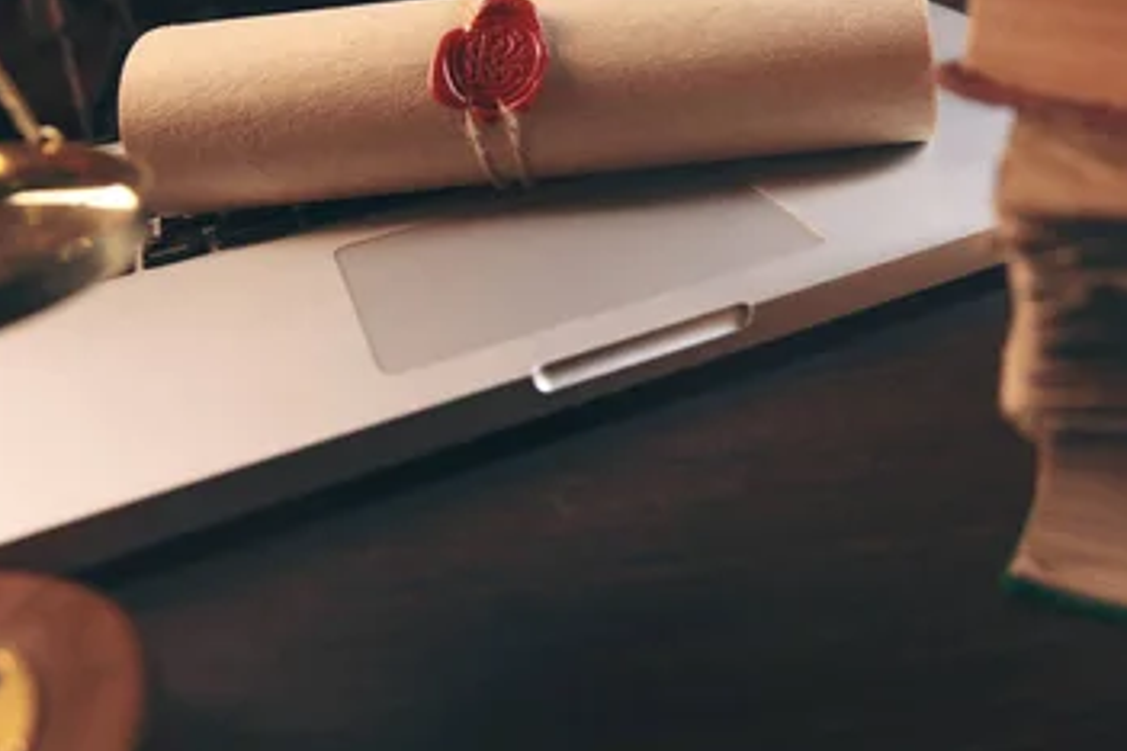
In the real world, the longest dimension of the laptop trackpad located at (550, 261) is about 3.9 inches.
The red wax seal located at (492, 59) measures 1.0 inches across.
